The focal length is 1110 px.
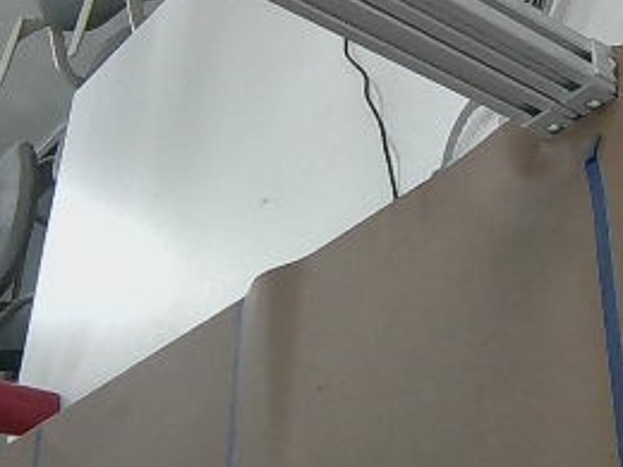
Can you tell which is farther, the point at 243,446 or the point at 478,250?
the point at 243,446

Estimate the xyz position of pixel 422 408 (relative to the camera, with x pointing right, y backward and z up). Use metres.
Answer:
(0.070, -0.700, -0.110)

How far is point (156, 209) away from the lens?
1.45 meters

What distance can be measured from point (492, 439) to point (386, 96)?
48.9 cm

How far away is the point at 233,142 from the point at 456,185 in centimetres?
61.4

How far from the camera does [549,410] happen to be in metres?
0.60

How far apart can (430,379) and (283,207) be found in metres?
0.49

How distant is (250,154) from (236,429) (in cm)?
45.1

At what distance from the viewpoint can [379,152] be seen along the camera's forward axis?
1.04 metres

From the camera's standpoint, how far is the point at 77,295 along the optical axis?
1.57 meters

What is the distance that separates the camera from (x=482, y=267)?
0.69m

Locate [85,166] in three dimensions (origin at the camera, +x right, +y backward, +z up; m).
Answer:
(-0.335, -1.728, 0.102)

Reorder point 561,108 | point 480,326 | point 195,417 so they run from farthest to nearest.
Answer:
point 195,417 > point 480,326 > point 561,108

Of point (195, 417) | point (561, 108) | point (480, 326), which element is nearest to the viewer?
point (561, 108)

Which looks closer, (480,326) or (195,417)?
(480,326)

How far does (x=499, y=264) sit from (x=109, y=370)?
2.698 feet

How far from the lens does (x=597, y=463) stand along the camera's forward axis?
0.56 meters

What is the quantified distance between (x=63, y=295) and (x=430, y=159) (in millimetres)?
806

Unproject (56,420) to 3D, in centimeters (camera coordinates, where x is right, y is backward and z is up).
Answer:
(-25.9, -121.0, -19.2)

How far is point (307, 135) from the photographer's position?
1171mm

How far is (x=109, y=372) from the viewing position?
140.0 centimetres

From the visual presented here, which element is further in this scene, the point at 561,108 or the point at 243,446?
the point at 243,446

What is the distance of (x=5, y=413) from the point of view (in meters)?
1.45
